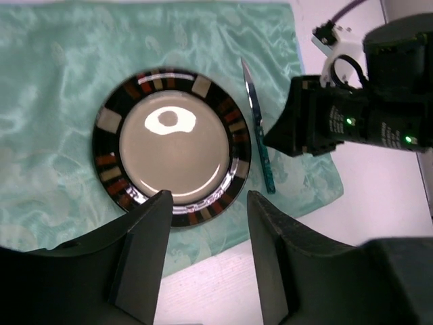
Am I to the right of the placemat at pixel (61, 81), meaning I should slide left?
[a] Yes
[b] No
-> [a] Yes
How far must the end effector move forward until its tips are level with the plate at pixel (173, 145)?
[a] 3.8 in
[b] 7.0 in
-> [b] 7.0 in
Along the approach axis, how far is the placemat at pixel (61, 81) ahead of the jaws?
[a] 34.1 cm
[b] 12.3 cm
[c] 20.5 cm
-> [c] 20.5 cm
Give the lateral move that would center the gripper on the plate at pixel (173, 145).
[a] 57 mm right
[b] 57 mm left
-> [b] 57 mm left
